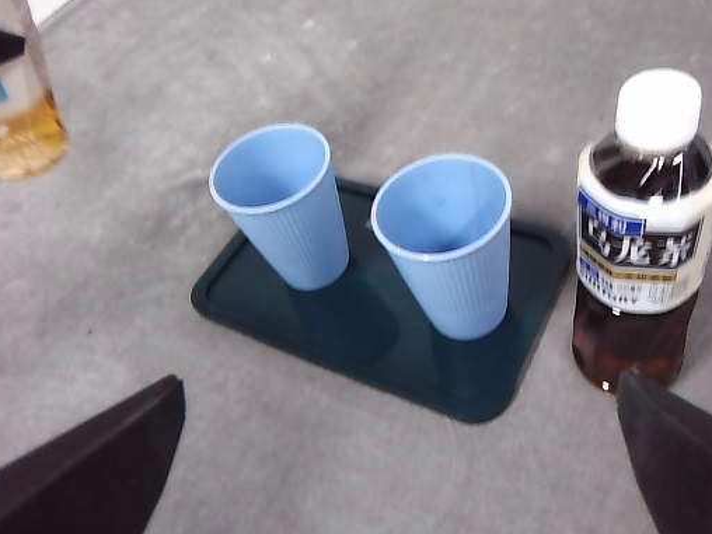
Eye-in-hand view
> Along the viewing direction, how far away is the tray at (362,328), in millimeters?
I'd estimate 451 mm.
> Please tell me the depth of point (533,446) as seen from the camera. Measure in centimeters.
It's 38 cm away.
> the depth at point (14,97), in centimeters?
31 cm from the camera.
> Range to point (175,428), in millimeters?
It's 124 mm away.
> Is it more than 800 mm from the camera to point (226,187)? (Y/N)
N.
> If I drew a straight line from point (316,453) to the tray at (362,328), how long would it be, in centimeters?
The distance is about 9 cm.
